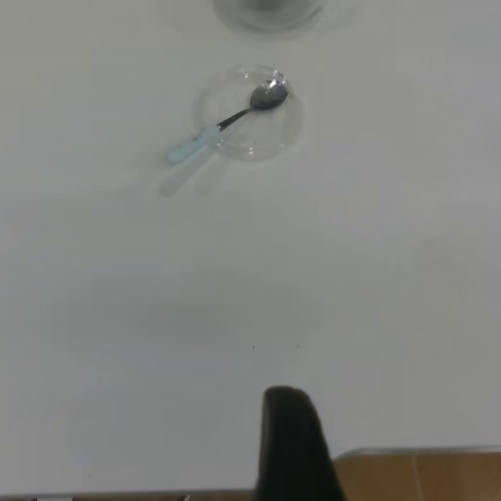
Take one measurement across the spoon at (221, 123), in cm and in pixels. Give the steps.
Actual span ~ 12.0 cm
Opposite edges: (166, 155), (286, 86)
Apparent span = sqrt((286 - 166)**2 + (155 - 86)**2) = 138 px
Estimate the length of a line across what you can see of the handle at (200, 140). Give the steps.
Actual span ~ 5.0 cm
Opposite edges: (168, 160), (219, 129)
Apparent span = sqrt((219 - 168)**2 + (160 - 129)**2) = 60 px
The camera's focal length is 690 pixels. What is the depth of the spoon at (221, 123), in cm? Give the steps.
Depth = focal length * actual span / apparent span = 690 * 12.0 / 138 = 60.0 cm
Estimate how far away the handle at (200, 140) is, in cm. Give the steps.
Depth = focal length * actual span / apparent span = 690 * 5.0 / 60 = 57.5 cm
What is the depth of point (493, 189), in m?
0.540
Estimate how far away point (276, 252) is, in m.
0.518
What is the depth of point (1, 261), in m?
0.517
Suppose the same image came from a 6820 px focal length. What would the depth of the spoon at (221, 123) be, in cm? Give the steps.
Depth = focal length * actual span / apparent span = 6820 * 12.0 / 138 = 593.0 cm
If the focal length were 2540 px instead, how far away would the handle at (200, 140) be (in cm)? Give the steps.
Depth = focal length * actual span / apparent span = 2540 * 5.0 / 60 = 211.7 cm
